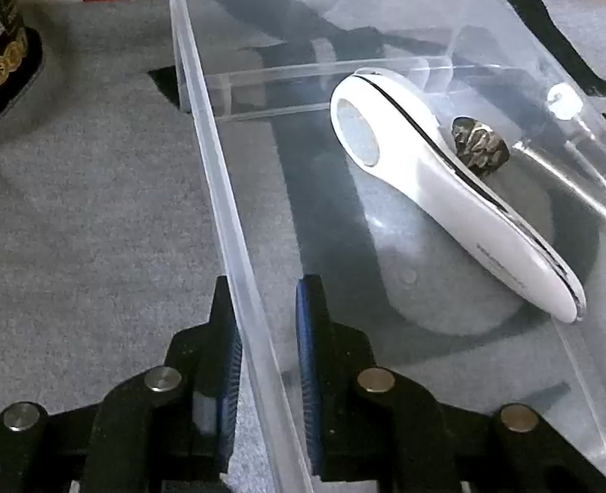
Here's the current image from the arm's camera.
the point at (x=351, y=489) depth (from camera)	6.1 in
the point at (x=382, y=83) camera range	7.8 in
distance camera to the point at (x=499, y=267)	7.4 in
